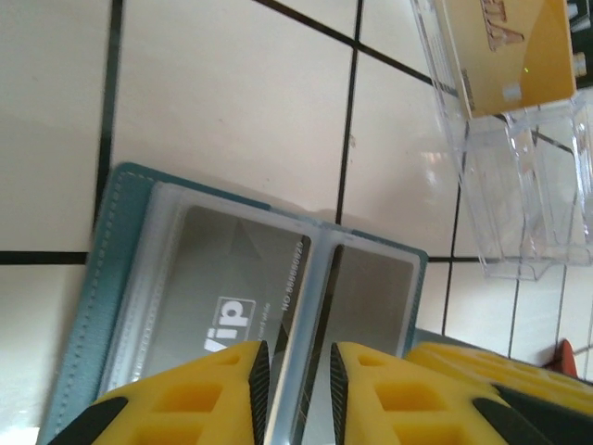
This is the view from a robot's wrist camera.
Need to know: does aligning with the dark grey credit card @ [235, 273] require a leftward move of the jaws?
Yes.
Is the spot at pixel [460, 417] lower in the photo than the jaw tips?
Yes.
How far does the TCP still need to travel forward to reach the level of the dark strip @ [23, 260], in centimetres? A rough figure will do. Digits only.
2
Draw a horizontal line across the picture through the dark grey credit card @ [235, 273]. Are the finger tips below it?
Yes.
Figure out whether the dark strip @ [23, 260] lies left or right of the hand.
left
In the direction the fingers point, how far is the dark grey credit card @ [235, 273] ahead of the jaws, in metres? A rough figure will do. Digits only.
0.04
